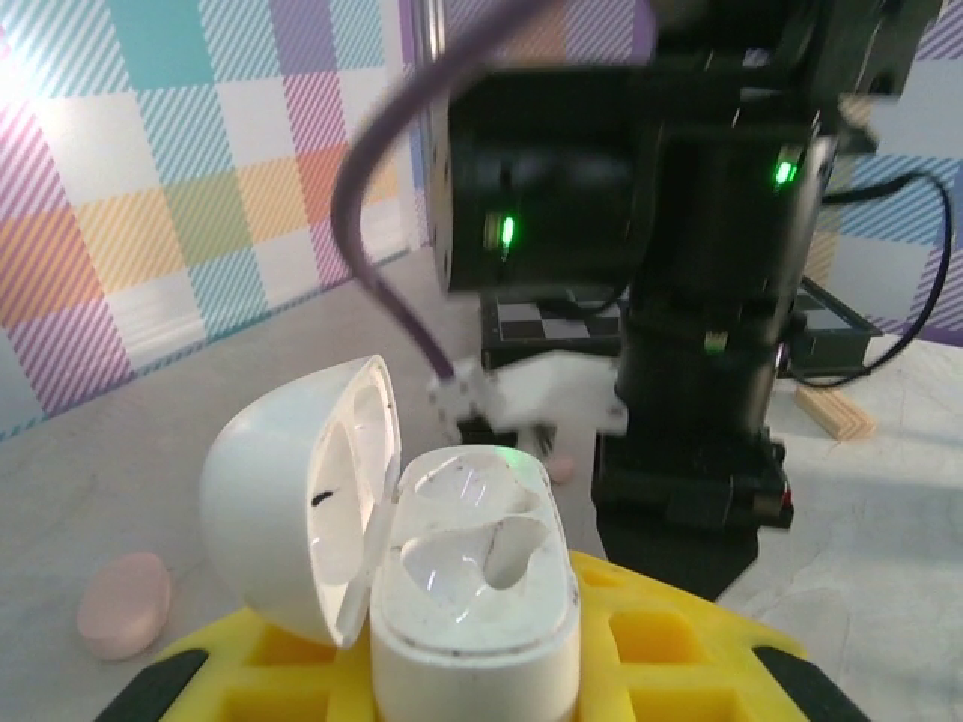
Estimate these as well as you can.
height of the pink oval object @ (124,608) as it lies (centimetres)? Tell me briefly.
Its top is 2.5 cm up.
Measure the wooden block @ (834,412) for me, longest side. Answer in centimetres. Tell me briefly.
Maybe 6.2 cm.
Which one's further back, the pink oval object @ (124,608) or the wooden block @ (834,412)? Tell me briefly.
The wooden block, by depth.
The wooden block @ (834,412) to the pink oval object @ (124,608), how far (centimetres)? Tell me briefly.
About 50.5 cm apart.
